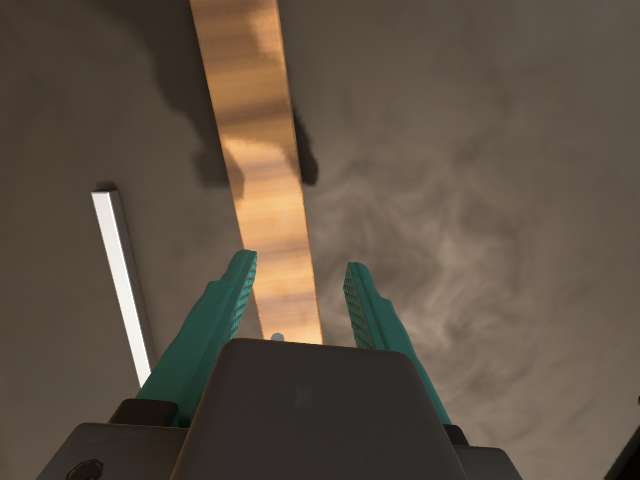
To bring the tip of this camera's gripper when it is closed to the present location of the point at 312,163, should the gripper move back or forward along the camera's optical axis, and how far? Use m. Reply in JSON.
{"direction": "forward", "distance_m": 0.067}

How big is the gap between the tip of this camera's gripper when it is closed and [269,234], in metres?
0.07

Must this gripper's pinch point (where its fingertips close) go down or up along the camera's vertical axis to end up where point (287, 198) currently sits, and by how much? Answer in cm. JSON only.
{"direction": "up", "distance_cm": 4.6}

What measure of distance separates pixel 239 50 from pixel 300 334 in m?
0.21

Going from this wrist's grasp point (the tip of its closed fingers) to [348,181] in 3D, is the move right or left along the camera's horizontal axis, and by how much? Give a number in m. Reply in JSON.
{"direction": "right", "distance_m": 0.033}

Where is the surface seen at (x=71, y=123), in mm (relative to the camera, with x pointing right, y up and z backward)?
(-178, 84, -218)

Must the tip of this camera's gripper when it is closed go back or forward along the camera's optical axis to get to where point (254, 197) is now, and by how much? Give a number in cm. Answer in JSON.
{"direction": "forward", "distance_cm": 4.8}

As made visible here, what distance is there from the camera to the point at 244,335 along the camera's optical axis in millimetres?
286

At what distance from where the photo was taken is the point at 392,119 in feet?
0.74

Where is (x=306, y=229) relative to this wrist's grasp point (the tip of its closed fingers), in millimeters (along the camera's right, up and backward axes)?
(0, 24, -59)

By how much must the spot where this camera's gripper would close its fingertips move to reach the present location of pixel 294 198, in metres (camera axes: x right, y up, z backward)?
(-0.008, 0.046, -0.050)

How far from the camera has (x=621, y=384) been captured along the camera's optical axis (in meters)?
0.33

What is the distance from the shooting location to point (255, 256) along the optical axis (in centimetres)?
15.7

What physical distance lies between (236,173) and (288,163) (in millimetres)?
37

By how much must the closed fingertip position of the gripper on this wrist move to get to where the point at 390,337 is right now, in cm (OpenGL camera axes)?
(3.5, -1.7, 6.2)

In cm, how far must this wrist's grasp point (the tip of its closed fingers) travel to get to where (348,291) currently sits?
3.0

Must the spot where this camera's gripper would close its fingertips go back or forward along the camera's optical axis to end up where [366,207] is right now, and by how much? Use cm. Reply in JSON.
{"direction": "forward", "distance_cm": 8.1}

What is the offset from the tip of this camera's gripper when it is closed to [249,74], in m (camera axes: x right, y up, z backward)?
(-0.034, 0.120, -0.022)

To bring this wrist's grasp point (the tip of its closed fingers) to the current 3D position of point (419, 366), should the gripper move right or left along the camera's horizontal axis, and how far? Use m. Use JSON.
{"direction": "right", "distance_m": 0.041}

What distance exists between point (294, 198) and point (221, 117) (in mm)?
71
